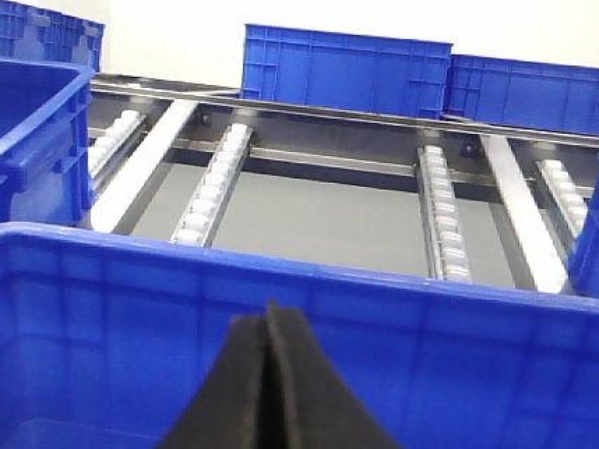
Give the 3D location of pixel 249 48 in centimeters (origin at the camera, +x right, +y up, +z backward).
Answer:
(-9.4, 33.1, -125.9)

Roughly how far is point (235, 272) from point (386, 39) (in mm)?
923

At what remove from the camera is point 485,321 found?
0.41 m

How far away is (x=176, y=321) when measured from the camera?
440 mm

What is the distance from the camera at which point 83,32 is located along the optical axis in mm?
1636

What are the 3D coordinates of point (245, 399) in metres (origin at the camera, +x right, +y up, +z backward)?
(-0.007, -0.022, -0.087)

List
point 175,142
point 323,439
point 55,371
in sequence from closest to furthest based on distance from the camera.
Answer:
1. point 323,439
2. point 55,371
3. point 175,142

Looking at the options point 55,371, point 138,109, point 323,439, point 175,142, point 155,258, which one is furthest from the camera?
point 138,109

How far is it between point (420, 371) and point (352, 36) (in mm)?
916

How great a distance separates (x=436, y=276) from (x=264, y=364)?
1.966 ft

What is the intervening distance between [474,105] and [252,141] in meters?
0.69

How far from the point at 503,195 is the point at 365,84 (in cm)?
51.7

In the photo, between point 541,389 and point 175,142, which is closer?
point 541,389

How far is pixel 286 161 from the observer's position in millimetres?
997

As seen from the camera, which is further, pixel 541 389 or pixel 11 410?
pixel 11 410

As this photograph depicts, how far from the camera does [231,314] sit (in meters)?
0.43

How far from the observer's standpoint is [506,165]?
2.926ft

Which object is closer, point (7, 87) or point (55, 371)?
point (55, 371)

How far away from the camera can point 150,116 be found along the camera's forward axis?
99.6 centimetres

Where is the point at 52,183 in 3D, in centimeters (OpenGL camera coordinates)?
(-23.2, 3.8, -63.0)

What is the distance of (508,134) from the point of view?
979 mm

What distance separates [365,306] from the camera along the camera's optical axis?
0.42m

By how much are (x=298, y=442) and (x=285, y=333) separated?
0.03 m
